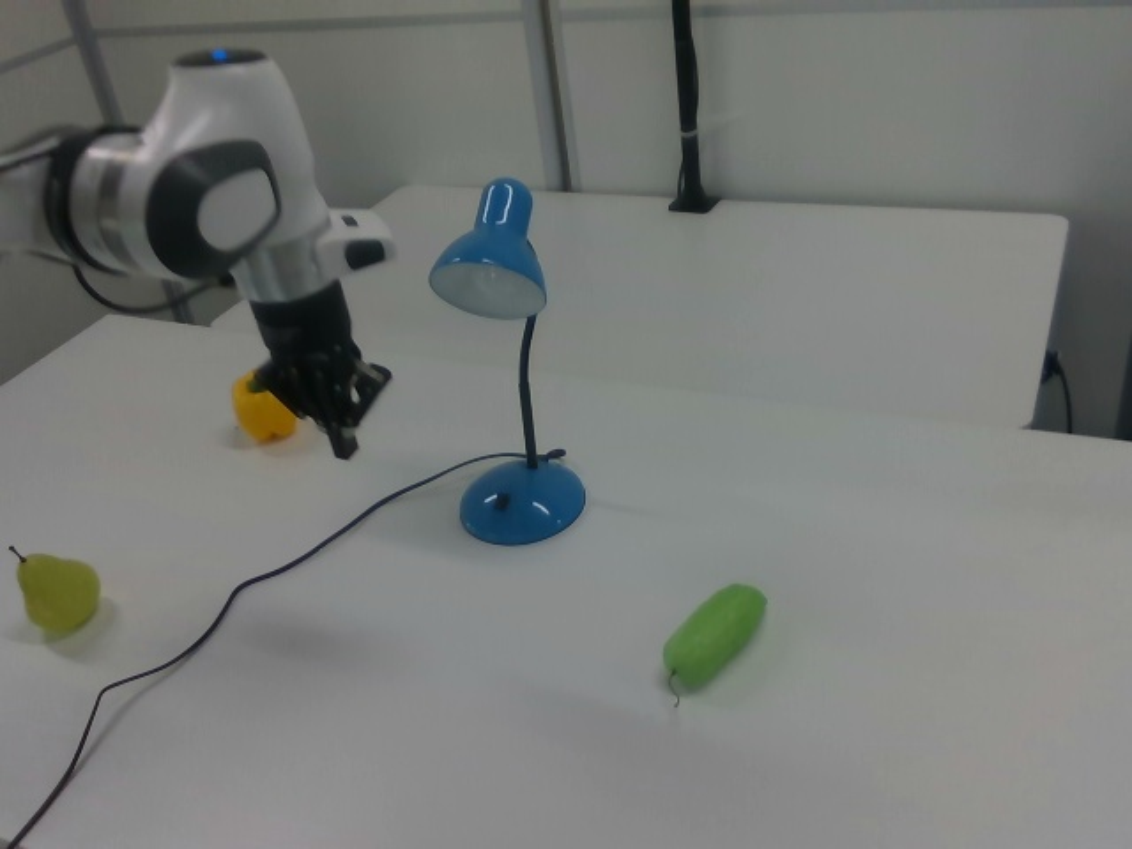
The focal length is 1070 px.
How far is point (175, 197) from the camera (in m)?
0.705
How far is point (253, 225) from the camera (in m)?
0.753
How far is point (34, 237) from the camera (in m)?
0.750
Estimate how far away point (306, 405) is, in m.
0.937
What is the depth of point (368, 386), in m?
0.897
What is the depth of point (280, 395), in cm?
94.7
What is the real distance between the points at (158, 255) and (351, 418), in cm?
25.4
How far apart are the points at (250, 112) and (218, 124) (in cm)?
2.8
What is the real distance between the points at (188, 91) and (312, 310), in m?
0.190
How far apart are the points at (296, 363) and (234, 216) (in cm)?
19.6
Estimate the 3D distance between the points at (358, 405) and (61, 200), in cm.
28.4
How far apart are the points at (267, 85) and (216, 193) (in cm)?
10.0
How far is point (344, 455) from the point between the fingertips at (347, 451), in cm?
1.3
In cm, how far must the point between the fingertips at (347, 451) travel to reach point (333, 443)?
2.2
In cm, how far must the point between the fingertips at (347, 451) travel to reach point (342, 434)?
2.8
